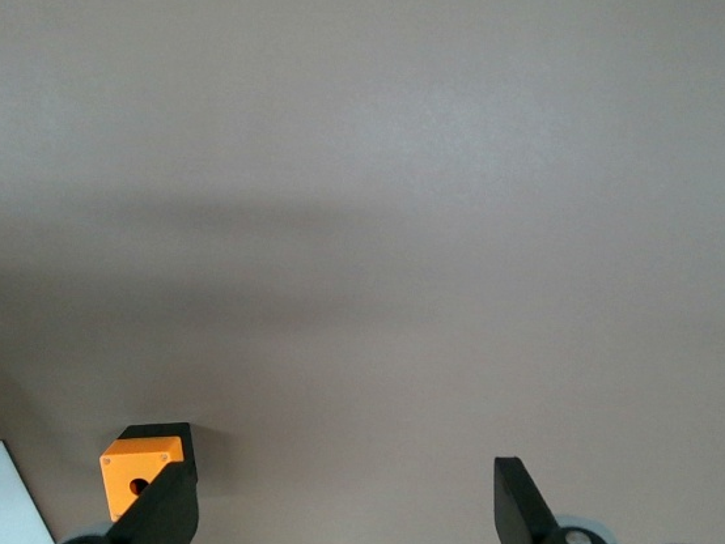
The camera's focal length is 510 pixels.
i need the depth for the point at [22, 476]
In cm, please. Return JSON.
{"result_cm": 58.7}
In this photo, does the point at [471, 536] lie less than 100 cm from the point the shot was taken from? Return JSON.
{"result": true}
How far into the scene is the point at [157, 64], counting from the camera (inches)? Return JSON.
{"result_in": 19.7}
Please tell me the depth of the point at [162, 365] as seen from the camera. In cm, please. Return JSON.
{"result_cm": 56.2}
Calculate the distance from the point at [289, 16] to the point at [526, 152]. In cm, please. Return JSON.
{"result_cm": 26.9}
